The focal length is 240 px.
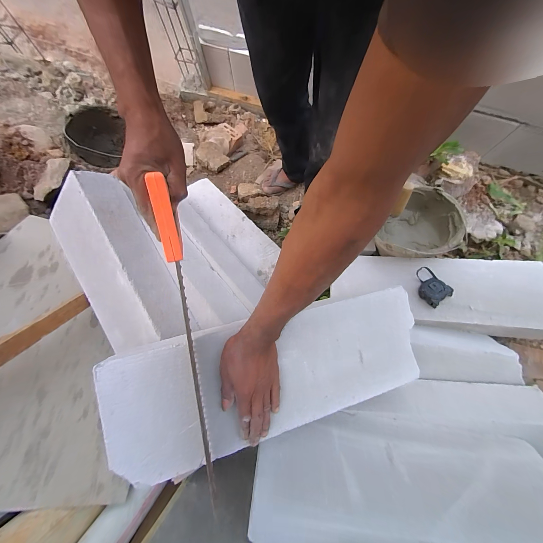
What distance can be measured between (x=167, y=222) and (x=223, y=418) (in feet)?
1.049

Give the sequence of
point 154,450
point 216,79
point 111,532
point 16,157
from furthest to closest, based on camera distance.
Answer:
1. point 216,79
2. point 16,157
3. point 111,532
4. point 154,450

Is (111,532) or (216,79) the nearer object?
(111,532)

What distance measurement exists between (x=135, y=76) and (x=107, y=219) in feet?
1.116

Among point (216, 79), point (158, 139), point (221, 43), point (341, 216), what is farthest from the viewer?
point (216, 79)

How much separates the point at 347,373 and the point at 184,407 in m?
0.296

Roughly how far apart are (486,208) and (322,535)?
3.090 ft

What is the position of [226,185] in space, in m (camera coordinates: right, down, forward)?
(-0.195, -0.374, 1.053)

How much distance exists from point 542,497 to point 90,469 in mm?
839

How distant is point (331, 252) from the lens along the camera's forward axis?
0.250 m

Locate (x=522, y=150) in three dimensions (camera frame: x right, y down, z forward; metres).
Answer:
(1.053, -0.506, 1.022)

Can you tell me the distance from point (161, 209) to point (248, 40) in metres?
0.486

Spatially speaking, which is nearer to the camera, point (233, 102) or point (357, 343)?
point (357, 343)

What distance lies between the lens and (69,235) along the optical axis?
57.9 centimetres

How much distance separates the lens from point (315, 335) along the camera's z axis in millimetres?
464

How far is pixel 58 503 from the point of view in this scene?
423mm

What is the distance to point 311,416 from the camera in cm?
44.3

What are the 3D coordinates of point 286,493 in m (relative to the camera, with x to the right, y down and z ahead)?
(0.026, 0.374, 0.411)

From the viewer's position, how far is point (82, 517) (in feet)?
1.437

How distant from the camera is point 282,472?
0.432 metres

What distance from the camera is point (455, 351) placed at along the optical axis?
0.611 m

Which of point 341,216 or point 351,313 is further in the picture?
point 351,313

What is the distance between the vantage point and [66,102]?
1030mm
